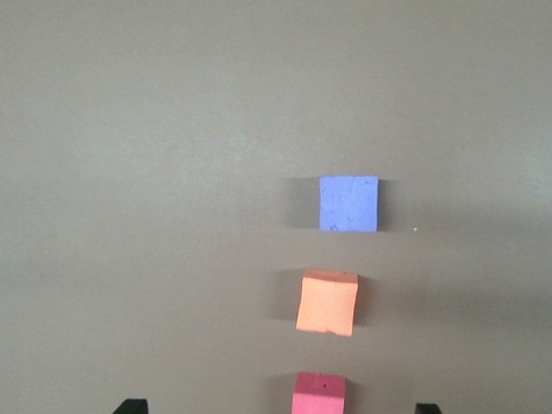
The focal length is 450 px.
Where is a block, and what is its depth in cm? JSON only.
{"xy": [328, 291], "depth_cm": 50.2}
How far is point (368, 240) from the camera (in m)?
0.54
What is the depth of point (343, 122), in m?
0.52
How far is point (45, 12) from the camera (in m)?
0.53
